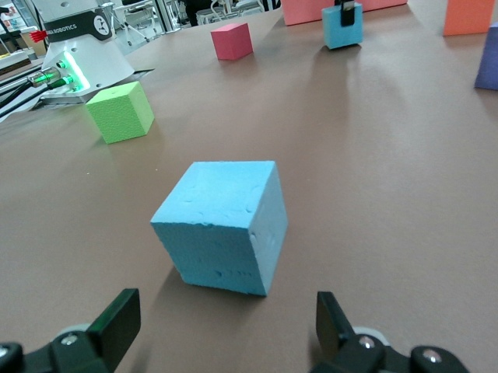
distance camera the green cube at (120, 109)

15.9 in.

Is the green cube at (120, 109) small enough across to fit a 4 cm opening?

No.

